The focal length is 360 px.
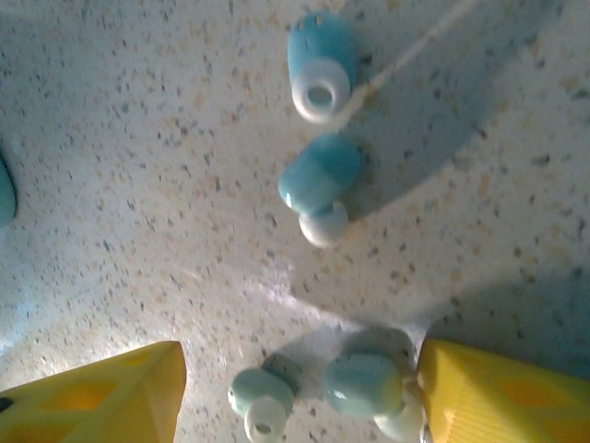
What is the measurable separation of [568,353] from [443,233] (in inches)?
1.41

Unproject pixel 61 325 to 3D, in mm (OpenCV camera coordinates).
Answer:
(-121, 52, 185)

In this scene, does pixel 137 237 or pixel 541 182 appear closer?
pixel 541 182

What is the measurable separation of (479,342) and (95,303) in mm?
157

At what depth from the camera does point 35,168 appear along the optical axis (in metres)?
0.164

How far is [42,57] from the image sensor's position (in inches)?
5.65

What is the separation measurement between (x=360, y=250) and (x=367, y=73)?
4.4 cm

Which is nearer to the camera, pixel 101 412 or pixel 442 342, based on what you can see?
pixel 101 412

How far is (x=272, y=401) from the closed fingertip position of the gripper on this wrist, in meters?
0.022

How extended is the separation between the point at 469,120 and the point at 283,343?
8.2 centimetres

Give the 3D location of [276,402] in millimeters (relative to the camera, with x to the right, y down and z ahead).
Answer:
(-6, 52, 105)

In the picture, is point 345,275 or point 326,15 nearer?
point 326,15

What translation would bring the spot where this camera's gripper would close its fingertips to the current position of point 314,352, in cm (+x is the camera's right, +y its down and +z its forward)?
(0.4, 0.4, 1.7)

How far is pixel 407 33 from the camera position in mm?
79

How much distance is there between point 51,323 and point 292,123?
0.177 m

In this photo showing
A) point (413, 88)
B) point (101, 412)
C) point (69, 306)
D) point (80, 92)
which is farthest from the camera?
point (69, 306)

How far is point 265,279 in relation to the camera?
0.113 m

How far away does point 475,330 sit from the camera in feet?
0.280

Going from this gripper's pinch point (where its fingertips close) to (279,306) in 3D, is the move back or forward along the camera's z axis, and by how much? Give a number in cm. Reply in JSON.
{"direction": "forward", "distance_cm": 1.9}

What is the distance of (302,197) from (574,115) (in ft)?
0.184

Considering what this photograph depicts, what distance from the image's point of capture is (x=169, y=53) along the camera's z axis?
11.2 cm

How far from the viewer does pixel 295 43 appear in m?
0.078

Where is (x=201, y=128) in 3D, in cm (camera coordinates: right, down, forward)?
(-3.0, -3.0, 11.2)

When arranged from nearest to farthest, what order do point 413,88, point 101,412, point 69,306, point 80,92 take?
point 101,412, point 413,88, point 80,92, point 69,306

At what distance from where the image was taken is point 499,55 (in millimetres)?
72

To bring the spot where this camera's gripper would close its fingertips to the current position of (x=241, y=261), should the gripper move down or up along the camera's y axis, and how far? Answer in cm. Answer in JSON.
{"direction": "up", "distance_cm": 2.3}

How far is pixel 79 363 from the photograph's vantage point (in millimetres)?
184
